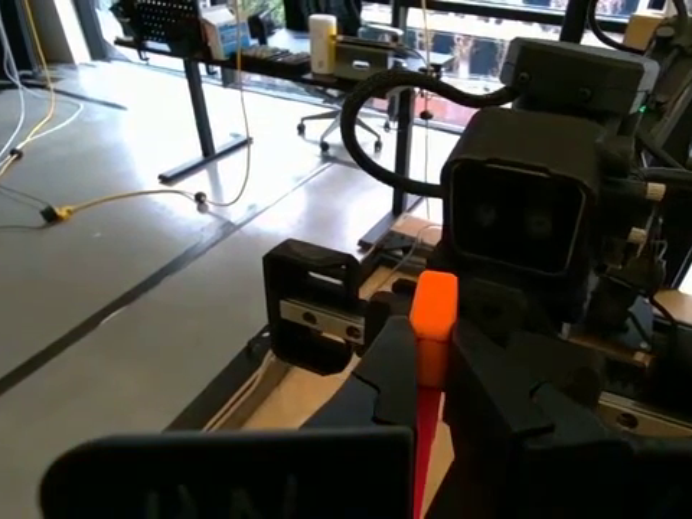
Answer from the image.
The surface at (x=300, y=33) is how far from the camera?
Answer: 2.59 m
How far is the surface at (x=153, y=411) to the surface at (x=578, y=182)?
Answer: 1.73 m
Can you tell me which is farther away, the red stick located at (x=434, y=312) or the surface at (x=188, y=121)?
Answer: the surface at (x=188, y=121)
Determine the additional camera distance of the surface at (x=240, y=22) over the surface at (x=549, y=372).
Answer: 2.12 m
